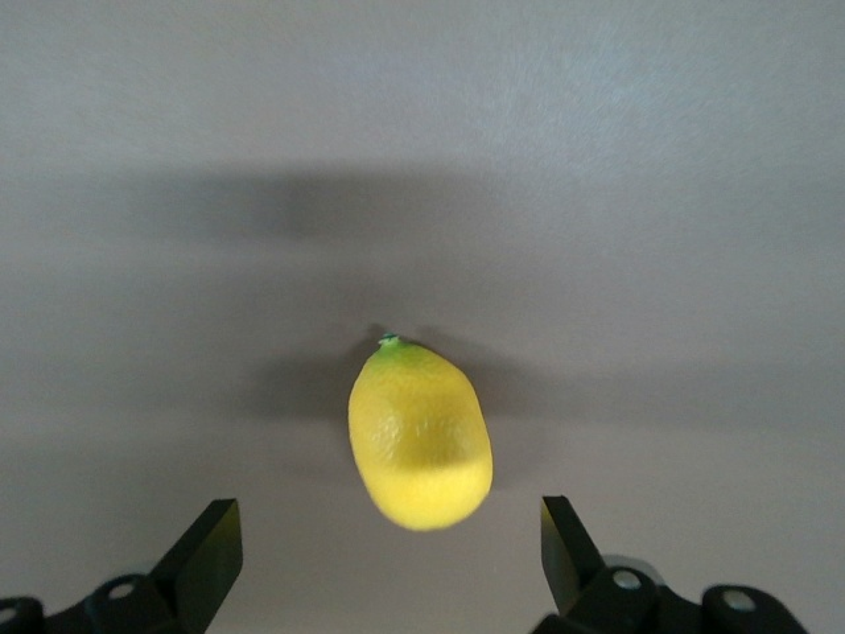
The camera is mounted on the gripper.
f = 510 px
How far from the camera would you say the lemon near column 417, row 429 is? 20.4 cm
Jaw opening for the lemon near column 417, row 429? 5.7 cm
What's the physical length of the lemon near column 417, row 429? 8.7 cm
